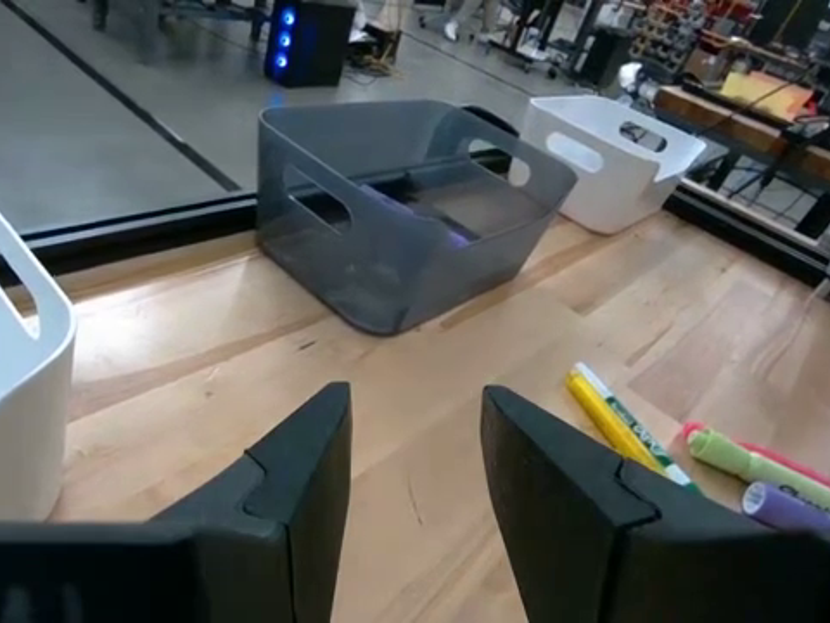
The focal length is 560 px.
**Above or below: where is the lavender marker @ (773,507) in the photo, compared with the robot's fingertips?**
Below

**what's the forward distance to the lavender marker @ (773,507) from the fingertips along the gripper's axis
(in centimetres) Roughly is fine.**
13 centimetres

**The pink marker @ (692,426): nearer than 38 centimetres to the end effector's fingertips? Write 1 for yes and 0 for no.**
1

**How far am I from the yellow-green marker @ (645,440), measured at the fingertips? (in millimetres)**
237 millimetres

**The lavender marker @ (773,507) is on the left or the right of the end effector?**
Right

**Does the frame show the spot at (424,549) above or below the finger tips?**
Below

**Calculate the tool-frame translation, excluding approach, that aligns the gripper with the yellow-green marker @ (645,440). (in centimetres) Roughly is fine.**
13 centimetres right, 11 centimetres down

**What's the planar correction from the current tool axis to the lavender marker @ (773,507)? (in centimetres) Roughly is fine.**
19 centimetres right, 13 centimetres down

